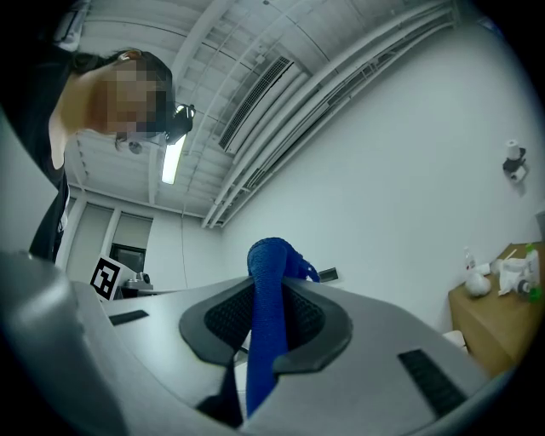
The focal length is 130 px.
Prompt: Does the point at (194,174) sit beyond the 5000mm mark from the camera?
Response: no

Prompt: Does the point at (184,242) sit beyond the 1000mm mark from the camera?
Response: yes

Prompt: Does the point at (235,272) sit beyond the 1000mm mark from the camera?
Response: yes

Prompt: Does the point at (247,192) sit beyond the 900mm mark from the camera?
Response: yes

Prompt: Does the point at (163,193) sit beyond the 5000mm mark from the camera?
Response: no

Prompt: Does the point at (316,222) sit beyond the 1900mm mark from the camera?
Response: no

